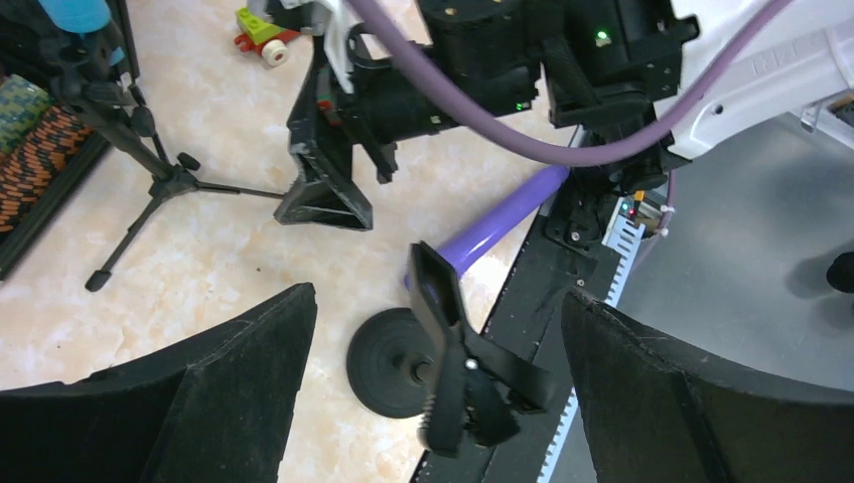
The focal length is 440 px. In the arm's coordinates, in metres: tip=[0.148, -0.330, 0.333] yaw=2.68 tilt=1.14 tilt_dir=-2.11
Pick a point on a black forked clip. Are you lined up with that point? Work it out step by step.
Black forked clip: pixel (466, 407)
Spot straight below the gripper: (428, 302)
Offset right in the picture ≈ 0.013 m
Offset up in the picture ≈ -0.036 m
Picture right, in the arm's axes = (cos(yaw), sin(yaw)) = (cos(2.68), sin(2.68)) = (-0.895, 0.445)
Picture up, in the arm's axes = (-sin(yaw), cos(yaw)) = (-0.445, -0.895)
Move = offset right × picture right + offset up × picture up = 0.013 × (-0.895, 0.445) + (-0.036) × (-0.445, -0.895) = (0.004, 0.038) m
Target = tip + move = (0.148, -0.330) + (0.004, 0.038) = (0.152, -0.292) m
Length of the move = √(0.004² + 0.038²) = 0.038 m
Lined up (within 0.02 m)? 0.038 ≥ 0.02, so no
